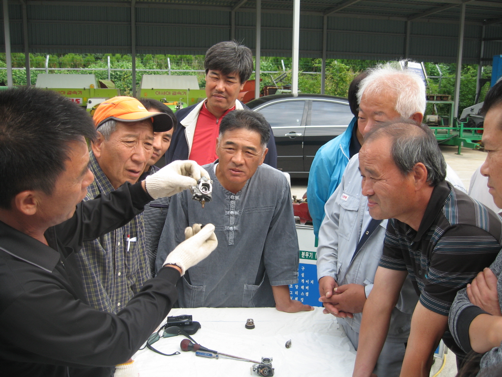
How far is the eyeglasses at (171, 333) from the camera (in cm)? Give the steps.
Endpoints: (140, 349), (199, 323)
Actual span ~ 30.5 cm
Span in pixels = sqrt((199 - 140)**2 + (349 - 323)**2) = 64 px
Focal length ~ 380 px
Depth = focal length * actual span / span in pixels = 380 * 30.5 / 64 = 181.1 cm
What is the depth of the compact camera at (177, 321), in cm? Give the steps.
Endpoints: (166, 322), (192, 319)
Actual span ~ 12.6 cm
Span in pixels = sqrt((192 - 166)**2 + (322 - 319)**2) = 26 px
Depth = focal length * actual span / span in pixels = 380 * 12.6 / 26 = 184.2 cm
